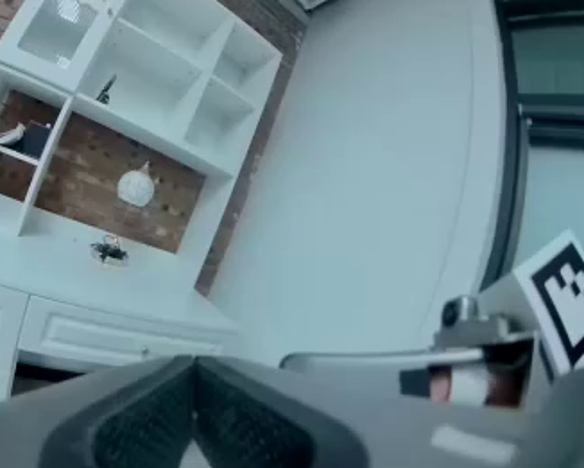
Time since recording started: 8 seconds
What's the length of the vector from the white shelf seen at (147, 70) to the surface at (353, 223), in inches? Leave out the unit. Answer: 41.7
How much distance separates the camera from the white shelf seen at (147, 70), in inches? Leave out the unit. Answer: 36.4
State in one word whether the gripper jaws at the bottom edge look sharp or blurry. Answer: Blurry
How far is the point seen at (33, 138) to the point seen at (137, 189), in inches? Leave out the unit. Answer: 15.6
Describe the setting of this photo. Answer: It is an indoor room with a large white shelving unit and a plain pale wall.
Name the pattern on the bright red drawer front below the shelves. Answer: The drawer front is white rather than bright red, with a raised panel design.
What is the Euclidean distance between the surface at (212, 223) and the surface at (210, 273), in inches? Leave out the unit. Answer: 17.5
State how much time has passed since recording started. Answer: 8 seconds
